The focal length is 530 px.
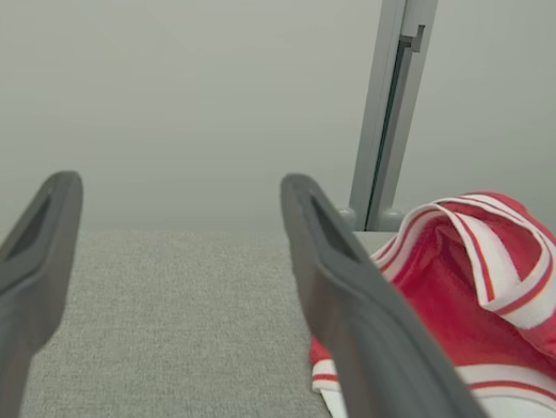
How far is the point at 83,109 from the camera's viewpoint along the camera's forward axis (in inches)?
26.27

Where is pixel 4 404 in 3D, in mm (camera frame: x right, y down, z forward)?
(-35, 25, 66)

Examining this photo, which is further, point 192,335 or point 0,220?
point 0,220

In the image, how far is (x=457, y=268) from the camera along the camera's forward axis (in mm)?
313

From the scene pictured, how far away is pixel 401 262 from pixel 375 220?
0.49 meters

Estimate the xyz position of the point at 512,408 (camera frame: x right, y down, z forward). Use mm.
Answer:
(104, 89, 261)

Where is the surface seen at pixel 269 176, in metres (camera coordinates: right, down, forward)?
(-0.011, -0.045, 0.749)

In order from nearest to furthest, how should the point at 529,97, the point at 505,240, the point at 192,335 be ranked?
the point at 505,240 → the point at 192,335 → the point at 529,97

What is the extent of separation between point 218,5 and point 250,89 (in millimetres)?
116

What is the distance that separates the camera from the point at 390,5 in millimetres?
669

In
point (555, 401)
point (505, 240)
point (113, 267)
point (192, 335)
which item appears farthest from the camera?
point (113, 267)

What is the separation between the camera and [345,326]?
78 mm

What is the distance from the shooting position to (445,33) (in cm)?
69.5

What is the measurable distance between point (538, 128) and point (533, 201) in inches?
4.39

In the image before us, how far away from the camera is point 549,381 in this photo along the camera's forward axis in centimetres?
26.7

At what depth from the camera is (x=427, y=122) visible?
0.75 meters

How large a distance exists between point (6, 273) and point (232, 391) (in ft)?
0.76

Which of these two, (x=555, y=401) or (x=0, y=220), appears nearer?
(x=555, y=401)

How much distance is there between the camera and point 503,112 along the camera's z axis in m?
0.76

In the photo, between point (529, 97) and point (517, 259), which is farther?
point (529, 97)

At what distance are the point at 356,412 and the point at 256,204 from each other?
69.9 cm

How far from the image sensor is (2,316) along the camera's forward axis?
6.9 centimetres

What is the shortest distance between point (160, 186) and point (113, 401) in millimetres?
488
